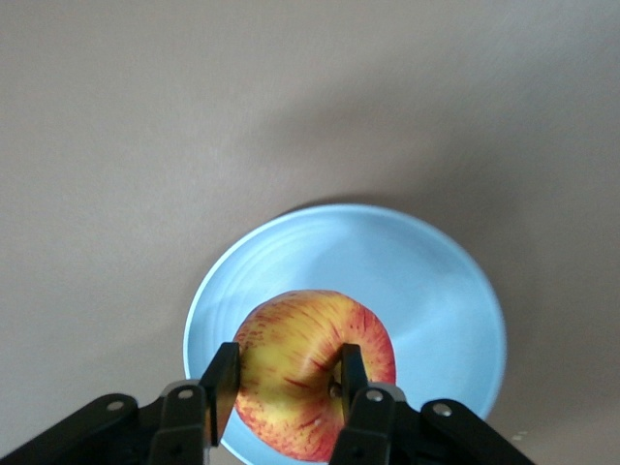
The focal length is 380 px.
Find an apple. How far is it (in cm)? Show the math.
Location: (292, 338)
Endpoints: (252, 430), (360, 303)
Size in the image = sqrt((360 - 252)**2 + (430 - 303)**2) = 167 px
Real size ~ 6.7 cm
Depth = focal length * real size / size in the image = 380 * 6.7 / 167 = 15.2 cm
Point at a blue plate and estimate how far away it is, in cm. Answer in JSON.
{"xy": [380, 256], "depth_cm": 23.8}
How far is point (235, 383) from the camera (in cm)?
15.1
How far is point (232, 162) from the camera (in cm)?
23.7
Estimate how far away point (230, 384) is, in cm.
14.3
